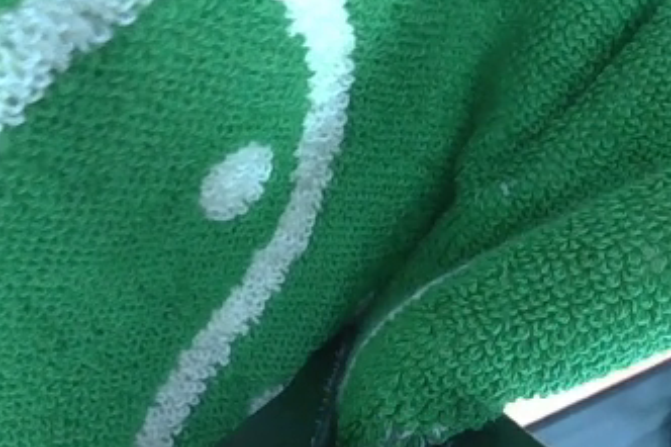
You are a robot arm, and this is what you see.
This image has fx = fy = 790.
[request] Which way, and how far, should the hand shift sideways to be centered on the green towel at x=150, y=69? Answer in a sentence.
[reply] The sideways correction needed to align the end effector with the green towel at x=150, y=69 is 2.5 cm left.
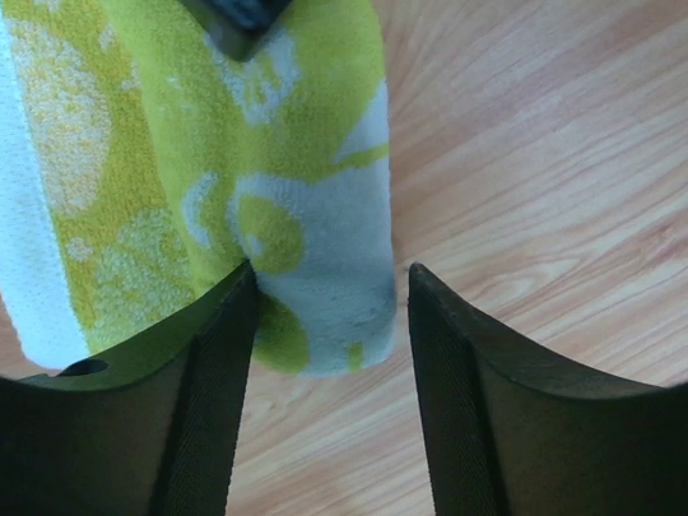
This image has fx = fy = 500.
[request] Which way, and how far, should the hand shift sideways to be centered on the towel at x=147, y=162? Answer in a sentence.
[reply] The sideways correction needed to align the end effector with the towel at x=147, y=162 is 5.1 cm left.
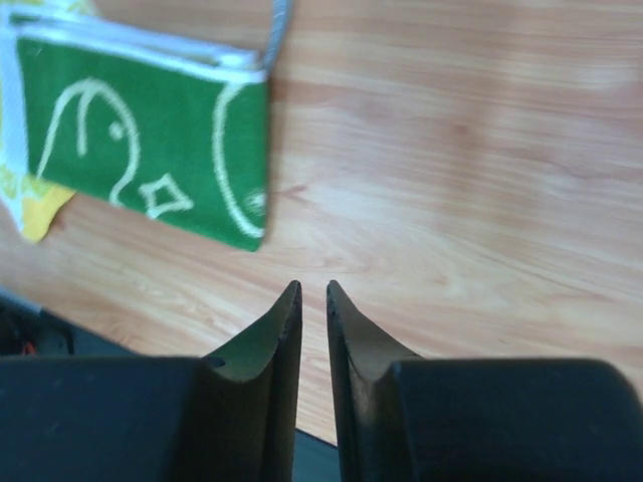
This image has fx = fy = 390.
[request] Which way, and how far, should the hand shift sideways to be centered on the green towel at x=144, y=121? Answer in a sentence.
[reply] The sideways correction needed to align the end effector with the green towel at x=144, y=121 is 11.9 cm left.
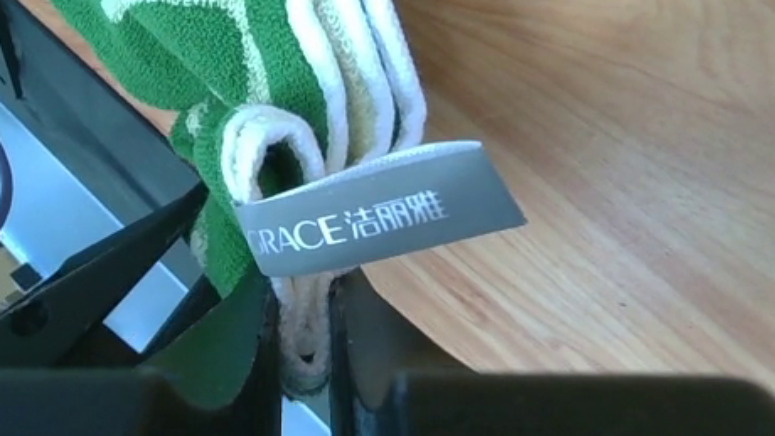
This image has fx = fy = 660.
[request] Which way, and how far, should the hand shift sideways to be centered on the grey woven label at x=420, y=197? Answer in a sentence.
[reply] The sideways correction needed to align the end effector with the grey woven label at x=420, y=197 is 1.6 cm right.
